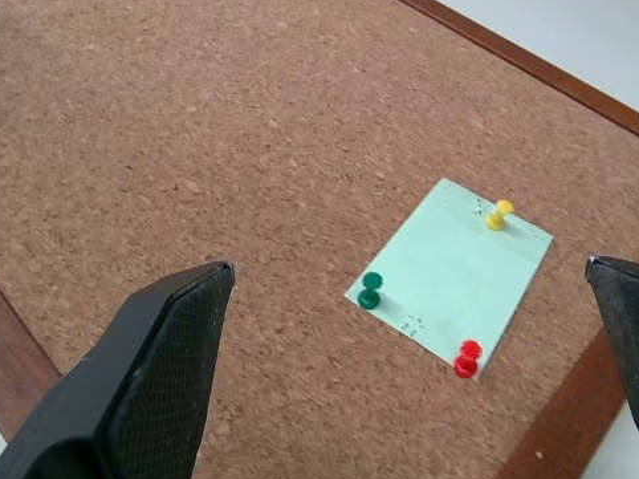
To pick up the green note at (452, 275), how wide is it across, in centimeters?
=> Just about 5.1 cm.
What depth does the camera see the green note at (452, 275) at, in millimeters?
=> 185 mm.
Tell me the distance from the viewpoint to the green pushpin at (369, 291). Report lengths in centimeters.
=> 17.1 cm.
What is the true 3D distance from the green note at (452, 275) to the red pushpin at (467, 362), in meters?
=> Just about 0.036 m.
